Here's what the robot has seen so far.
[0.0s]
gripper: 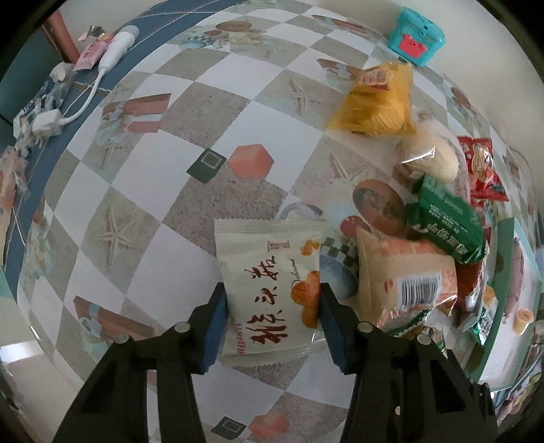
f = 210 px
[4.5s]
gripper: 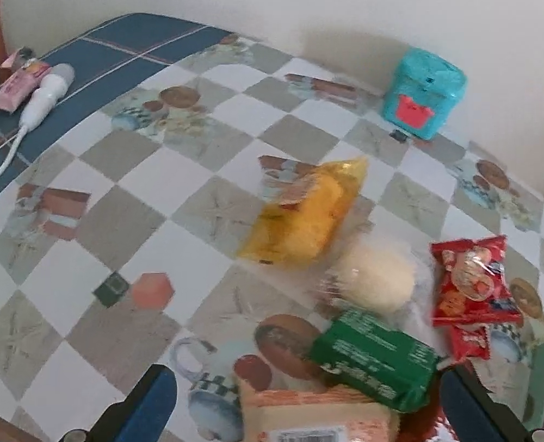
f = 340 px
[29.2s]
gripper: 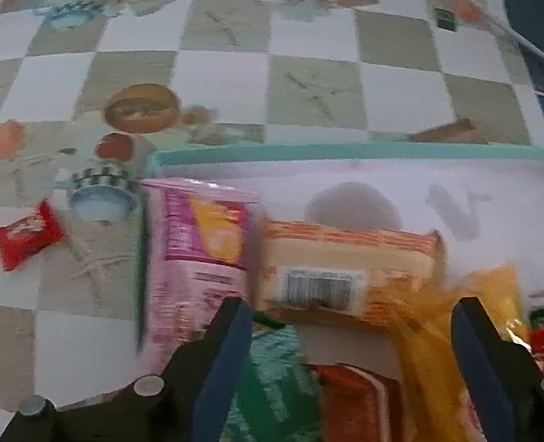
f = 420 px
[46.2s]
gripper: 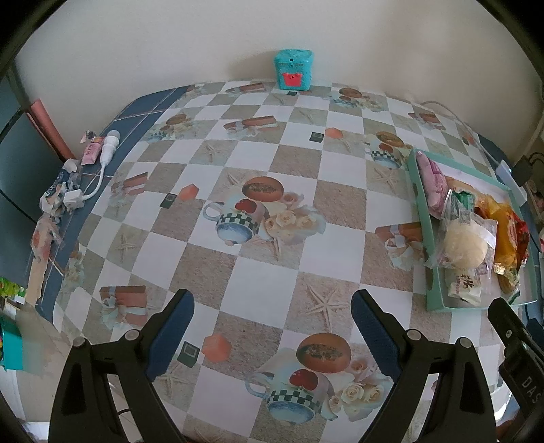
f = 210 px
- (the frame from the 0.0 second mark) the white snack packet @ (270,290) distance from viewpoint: 9.8 centimetres.
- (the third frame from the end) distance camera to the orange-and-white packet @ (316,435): 14.5 centimetres.
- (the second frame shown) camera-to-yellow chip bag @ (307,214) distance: 21.5 centimetres.
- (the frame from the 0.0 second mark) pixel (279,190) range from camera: 14.0 centimetres.
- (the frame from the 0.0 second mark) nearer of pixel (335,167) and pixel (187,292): Pixel (187,292).
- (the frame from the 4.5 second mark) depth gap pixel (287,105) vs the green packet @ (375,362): 20.2 centimetres.
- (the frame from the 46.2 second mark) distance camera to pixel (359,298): 10.1 centimetres.
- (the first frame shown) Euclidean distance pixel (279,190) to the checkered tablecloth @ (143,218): 10.0 centimetres.
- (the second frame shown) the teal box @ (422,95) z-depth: 32.8 centimetres.
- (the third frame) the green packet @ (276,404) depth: 16.1 centimetres.
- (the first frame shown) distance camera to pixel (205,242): 13.1 centimetres.
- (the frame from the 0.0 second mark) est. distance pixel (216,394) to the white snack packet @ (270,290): 9.7 centimetres.
